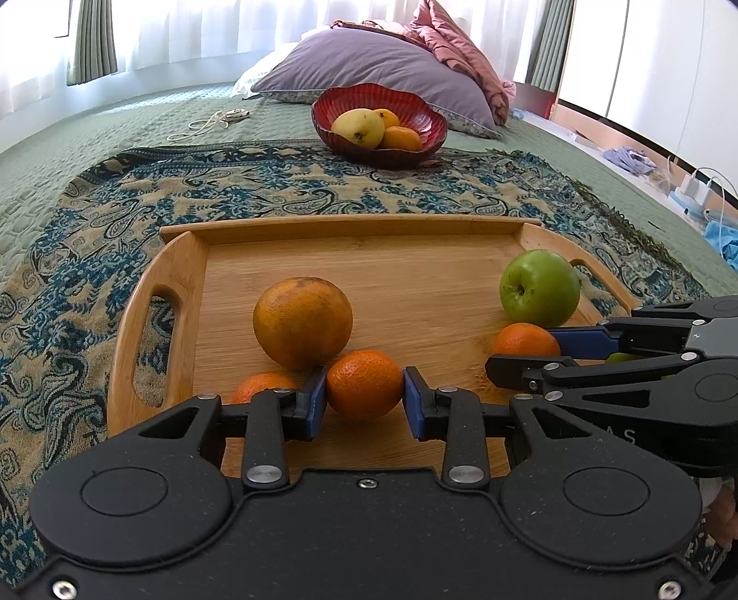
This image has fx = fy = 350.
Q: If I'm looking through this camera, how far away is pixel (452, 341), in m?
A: 0.214 m or so.
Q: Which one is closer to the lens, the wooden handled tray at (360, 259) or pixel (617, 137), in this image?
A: The wooden handled tray at (360, 259) is nearer.
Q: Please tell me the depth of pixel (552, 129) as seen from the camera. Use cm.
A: Roughly 116.3 cm from the viewpoint.
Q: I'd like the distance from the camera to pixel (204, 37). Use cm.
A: 108.4 cm or so.
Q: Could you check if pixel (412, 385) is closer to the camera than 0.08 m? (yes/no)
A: no
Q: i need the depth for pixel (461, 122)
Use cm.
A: It's about 77.3 cm away.
